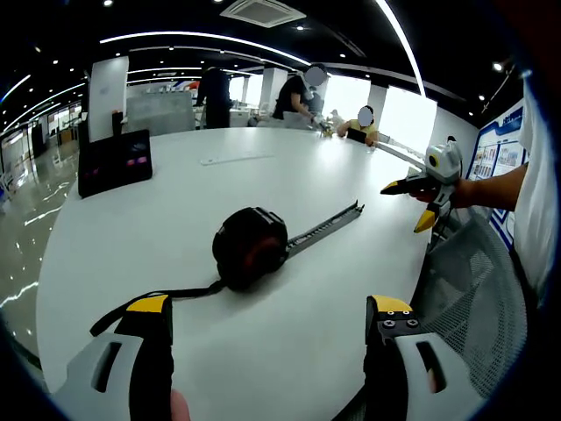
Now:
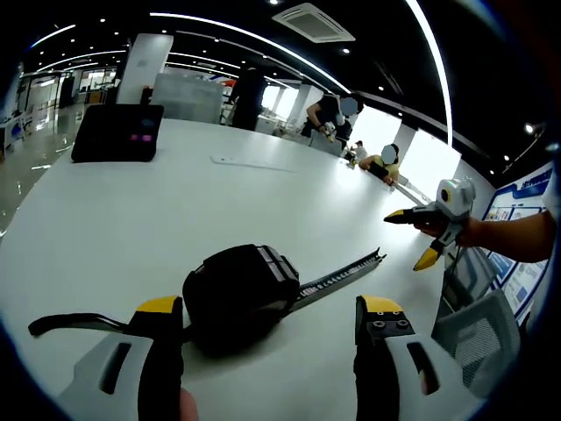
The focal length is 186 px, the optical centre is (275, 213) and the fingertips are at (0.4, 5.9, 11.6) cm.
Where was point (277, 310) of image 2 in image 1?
[275, 247]
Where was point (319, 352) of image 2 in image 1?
[316, 284]
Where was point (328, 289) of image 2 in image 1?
[316, 237]
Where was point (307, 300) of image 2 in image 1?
[300, 247]
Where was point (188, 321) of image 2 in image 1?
[218, 276]
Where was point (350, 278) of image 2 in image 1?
[333, 227]
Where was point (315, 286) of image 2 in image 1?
[305, 236]
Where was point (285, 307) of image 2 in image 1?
[280, 245]
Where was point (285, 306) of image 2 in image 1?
[280, 245]
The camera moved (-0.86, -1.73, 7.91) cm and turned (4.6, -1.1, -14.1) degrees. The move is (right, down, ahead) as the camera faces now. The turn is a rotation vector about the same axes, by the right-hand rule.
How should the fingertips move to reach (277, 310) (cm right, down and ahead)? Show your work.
In image 1: (275, 247)
Lens distortion: too large to triangulate
Depth ≈ 12.3 cm
Right of the camera ≈ 0.1 cm
Down from the camera ≈ 7.1 cm
From the fingertips = (right, down, depth) - fingertips = (0.1, 7.1, 12.3) - (0.4, 5.9, 11.6) = (-0.3, 1.2, 0.7) cm
Between the fingers? maybe
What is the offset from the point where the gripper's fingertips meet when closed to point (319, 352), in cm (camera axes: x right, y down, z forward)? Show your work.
In image 1: (316, 284)
Lens distortion: too large to triangulate
Depth ≈ 15.2 cm
Right of the camera ≈ 4.6 cm
Down from the camera ≈ 14.5 cm
From the fingertips = (right, down, depth) - fingertips = (4.6, 14.5, 15.2) - (0.4, 5.9, 11.6) = (4.2, 8.6, 3.6) cm
Between the fingers? no
